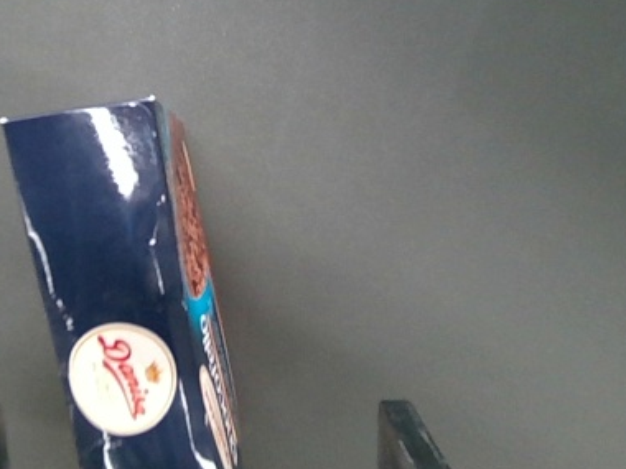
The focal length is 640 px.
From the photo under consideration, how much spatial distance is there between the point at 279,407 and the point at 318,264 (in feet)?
0.23

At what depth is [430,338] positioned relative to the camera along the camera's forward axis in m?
0.31

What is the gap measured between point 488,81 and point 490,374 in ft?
0.45

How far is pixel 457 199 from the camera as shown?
0.30m

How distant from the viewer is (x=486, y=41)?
0.965ft

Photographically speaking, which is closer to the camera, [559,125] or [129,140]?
[129,140]

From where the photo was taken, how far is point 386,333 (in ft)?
1.00

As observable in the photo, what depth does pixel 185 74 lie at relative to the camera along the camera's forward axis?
0.903 ft

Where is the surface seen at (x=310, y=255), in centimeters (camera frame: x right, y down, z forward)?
(-0.2, 0.9, 29.4)

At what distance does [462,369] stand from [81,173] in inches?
8.37

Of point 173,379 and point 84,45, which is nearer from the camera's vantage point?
point 173,379

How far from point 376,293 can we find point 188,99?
4.84 inches

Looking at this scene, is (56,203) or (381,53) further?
(381,53)

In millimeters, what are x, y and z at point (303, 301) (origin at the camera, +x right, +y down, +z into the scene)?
(-5, 31, 297)

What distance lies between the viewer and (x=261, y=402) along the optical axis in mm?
300

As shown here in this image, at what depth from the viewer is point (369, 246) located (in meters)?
0.30

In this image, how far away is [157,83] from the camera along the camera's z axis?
0.27 metres

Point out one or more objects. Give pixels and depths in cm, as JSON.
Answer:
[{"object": "box", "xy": [134, 321], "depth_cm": 17.1}]
